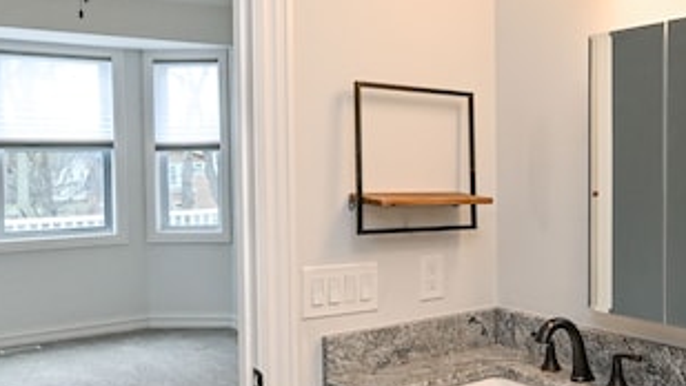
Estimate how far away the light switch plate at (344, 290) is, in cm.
167.7
